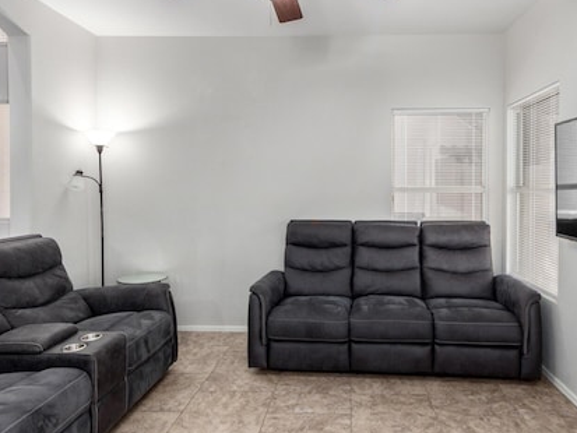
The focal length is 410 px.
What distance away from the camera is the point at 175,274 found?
4248 millimetres

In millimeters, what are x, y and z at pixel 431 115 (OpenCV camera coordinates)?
(1402, -992, 3860)

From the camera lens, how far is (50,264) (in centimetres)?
311

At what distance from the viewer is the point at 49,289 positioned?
301 cm

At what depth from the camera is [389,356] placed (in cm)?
302

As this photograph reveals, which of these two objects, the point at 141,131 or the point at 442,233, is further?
the point at 141,131

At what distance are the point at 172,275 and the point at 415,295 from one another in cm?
236

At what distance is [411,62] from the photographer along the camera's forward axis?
3801 millimetres

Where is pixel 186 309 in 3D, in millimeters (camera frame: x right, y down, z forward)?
(-982, 912, 4258)

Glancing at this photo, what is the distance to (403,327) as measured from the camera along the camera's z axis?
297cm

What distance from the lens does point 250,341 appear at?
3185 millimetres

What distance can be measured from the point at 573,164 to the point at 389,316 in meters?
1.62

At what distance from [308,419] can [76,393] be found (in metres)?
1.27

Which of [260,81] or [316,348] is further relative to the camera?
[260,81]

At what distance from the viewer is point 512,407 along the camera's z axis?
2.57 m

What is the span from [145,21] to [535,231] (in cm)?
385

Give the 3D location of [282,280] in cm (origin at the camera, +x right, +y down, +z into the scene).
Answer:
(-3, 55, 367)

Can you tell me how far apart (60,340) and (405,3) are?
10.8 ft

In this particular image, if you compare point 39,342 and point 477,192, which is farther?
point 477,192

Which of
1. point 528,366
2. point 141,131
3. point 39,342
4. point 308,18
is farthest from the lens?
point 141,131

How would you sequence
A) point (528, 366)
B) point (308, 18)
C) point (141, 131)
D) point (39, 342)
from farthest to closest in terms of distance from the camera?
point (141, 131) > point (308, 18) > point (528, 366) > point (39, 342)

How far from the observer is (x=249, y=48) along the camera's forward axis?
4.02m

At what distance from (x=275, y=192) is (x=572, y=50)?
105 inches
